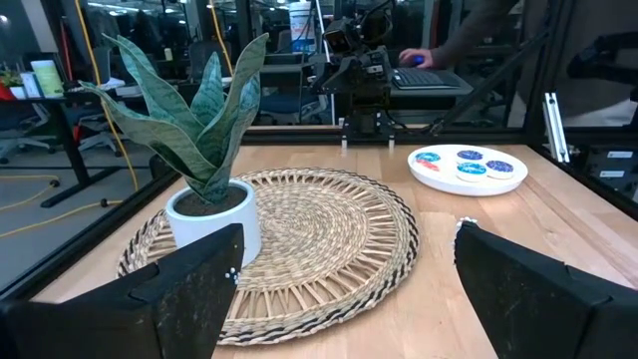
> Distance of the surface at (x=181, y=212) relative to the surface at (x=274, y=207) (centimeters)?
15.9 centimeters
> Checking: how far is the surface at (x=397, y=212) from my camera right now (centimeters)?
46.1 centimeters
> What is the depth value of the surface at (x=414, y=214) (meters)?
0.464 meters
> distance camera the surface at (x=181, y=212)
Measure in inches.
14.0 inches
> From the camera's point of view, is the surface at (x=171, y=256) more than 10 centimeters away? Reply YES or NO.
NO
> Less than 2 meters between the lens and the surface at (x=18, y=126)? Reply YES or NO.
NO
